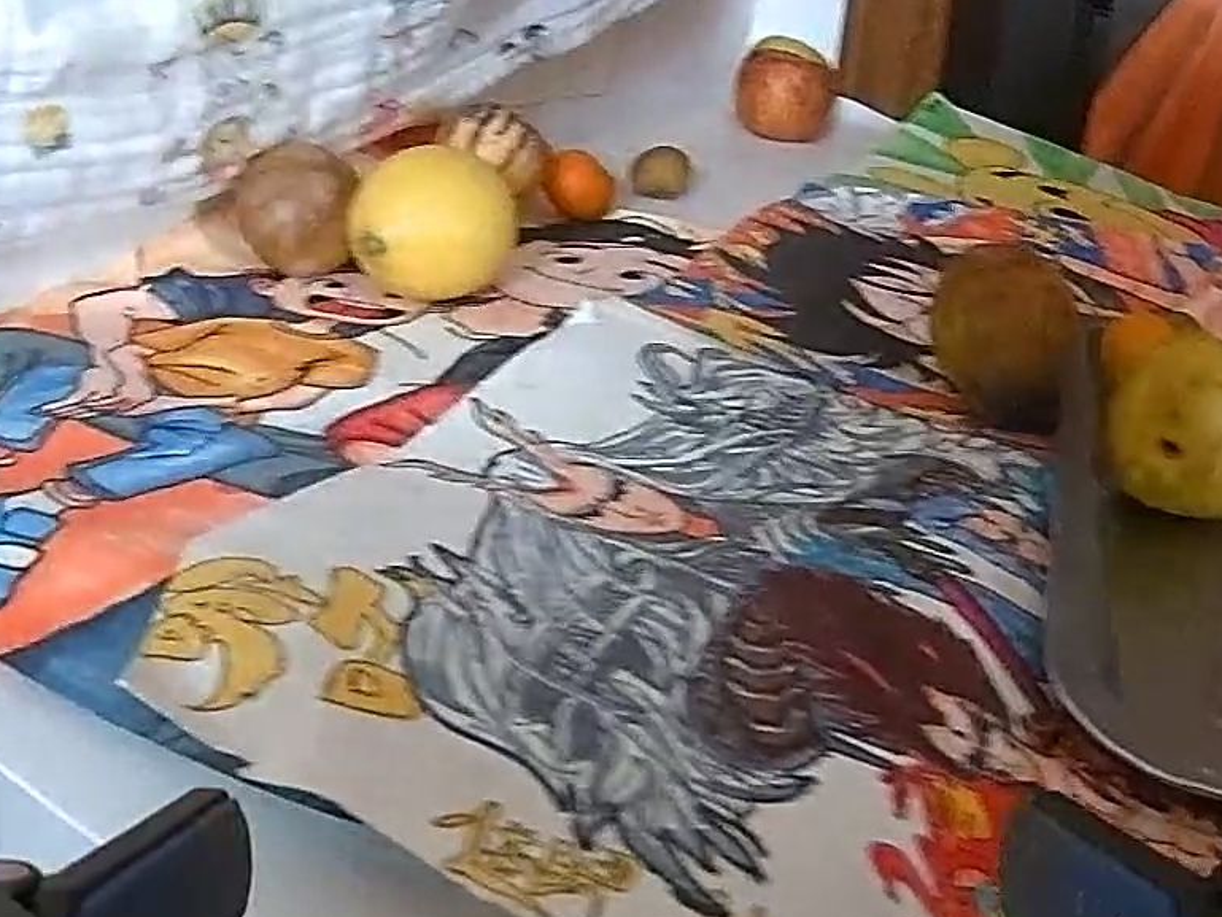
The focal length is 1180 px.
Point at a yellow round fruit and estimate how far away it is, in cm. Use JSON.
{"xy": [434, 218], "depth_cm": 37.1}
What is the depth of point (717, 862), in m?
0.169
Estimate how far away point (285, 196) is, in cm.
38.2
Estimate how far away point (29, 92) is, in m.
0.283
